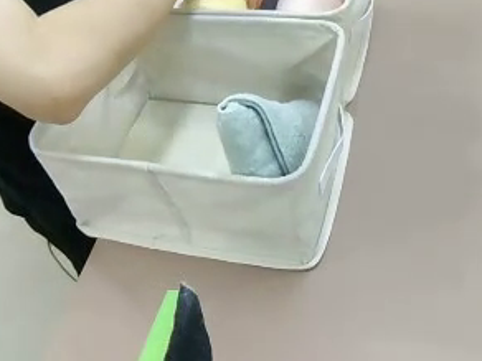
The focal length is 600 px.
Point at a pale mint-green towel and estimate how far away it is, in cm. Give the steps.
Location: (266, 134)
Edge pixels: (262, 177), (269, 101)
Size in pixels = √((269 − 262)² + (177 − 101)²) = 76 px
True size ≈ 6.4 cm
Distance from the camera = focal length × true size / size in pixels = 600 × 6.4 / 76 = 50.5 cm
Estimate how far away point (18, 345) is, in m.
1.436
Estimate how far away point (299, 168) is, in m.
0.490
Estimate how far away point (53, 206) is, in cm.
76.2
